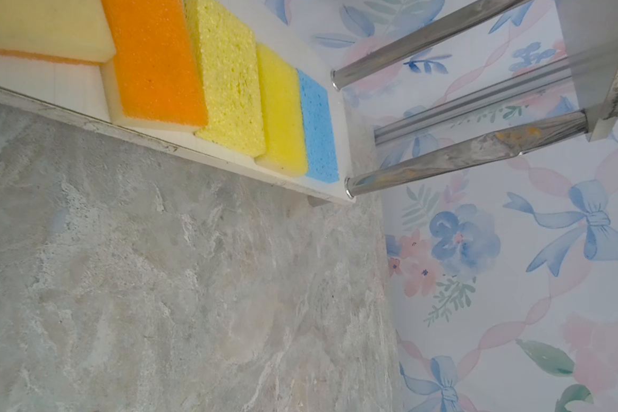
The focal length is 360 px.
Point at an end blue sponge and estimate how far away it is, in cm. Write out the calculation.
Pixel: (320, 140)
Opposite edges: (314, 81), (323, 181)
Apparent size = sqrt((323 - 314)^2 + (181 - 81)^2) = 100 px
True size: about 12.3 cm
Depth = focal length * true size / apparent size = 360 * 12.3 / 100 = 44.3 cm
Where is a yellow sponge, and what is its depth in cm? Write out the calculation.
Pixel: (220, 36)
Opposite edges: (216, 1), (231, 149)
Apparent size = sqrt((231 - 216)^2 + (149 - 1)^2) = 149 px
True size: about 12.5 cm
Depth = focal length * true size / apparent size = 360 * 12.5 / 149 = 30.2 cm
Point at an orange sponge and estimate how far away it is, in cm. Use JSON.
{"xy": [150, 76], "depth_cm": 23.9}
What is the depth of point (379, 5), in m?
0.577
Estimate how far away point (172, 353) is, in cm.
31.5
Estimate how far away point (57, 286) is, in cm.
25.0
